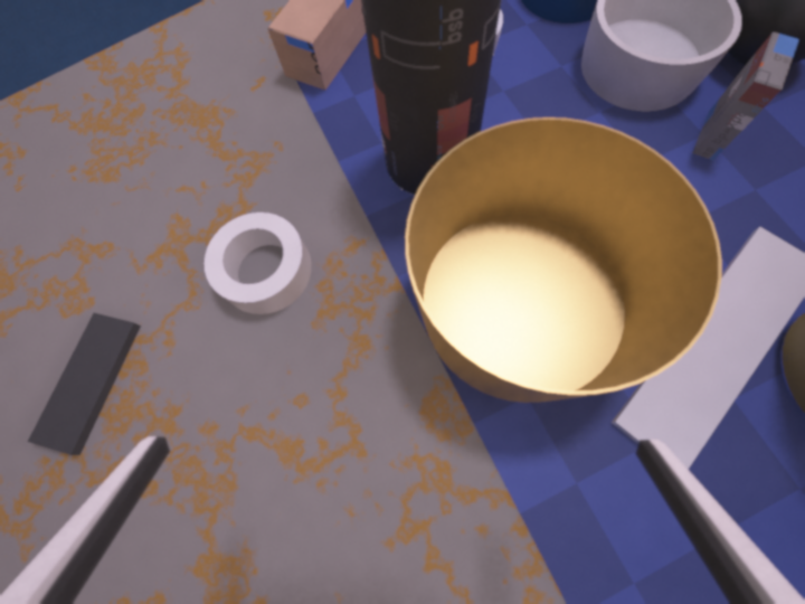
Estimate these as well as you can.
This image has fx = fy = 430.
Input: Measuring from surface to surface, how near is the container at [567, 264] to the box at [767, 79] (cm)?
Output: 8
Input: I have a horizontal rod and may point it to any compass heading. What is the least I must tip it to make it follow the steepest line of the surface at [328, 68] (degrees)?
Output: 90
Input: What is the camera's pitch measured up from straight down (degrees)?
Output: 20
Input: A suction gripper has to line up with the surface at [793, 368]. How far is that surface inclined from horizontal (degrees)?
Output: 90
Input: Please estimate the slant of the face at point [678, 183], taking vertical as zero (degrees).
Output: 4
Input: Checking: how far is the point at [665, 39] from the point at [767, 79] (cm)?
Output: 9
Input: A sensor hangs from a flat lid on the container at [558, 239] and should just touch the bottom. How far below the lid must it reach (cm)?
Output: 6
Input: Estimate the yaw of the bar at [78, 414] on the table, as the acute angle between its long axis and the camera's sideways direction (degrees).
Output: 76
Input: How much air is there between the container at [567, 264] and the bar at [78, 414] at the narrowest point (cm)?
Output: 15
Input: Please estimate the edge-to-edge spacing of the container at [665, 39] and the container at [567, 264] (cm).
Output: 9
